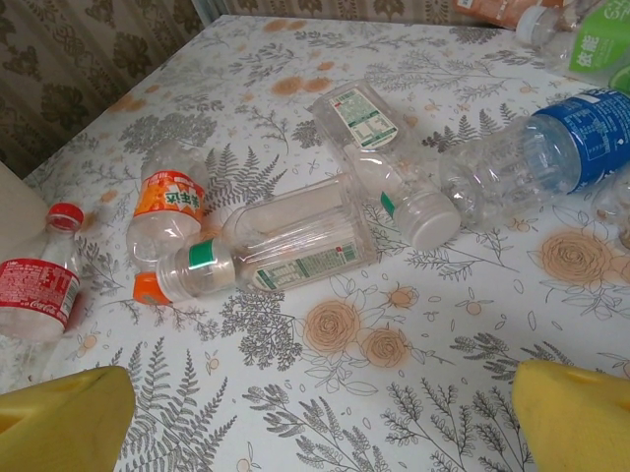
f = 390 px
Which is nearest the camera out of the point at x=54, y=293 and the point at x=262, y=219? the point at x=262, y=219
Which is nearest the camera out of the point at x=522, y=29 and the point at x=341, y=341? the point at x=341, y=341
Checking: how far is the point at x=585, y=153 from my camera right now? 0.242m
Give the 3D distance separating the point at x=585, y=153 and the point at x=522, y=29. 0.196m
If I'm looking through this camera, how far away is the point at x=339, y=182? 0.278m
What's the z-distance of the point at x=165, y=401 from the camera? 0.275m
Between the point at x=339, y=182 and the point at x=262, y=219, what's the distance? 0.061m
